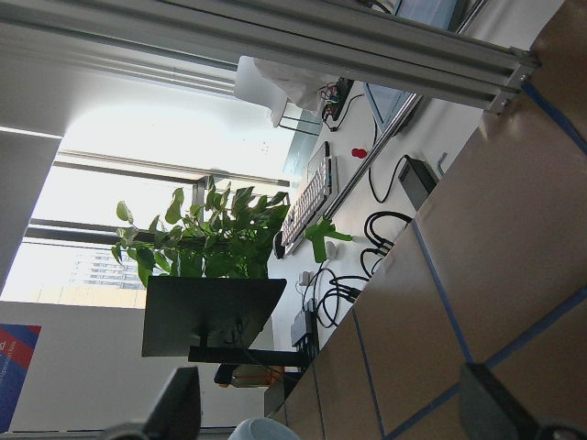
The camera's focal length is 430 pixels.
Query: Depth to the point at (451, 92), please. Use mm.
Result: 452 mm
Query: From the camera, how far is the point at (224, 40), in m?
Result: 0.378 m
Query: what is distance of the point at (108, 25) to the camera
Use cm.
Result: 36.2 cm
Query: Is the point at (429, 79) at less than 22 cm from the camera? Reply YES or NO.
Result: NO
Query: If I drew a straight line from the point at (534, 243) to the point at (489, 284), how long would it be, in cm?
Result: 7.4 cm
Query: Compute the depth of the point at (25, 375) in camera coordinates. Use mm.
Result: 2183 mm
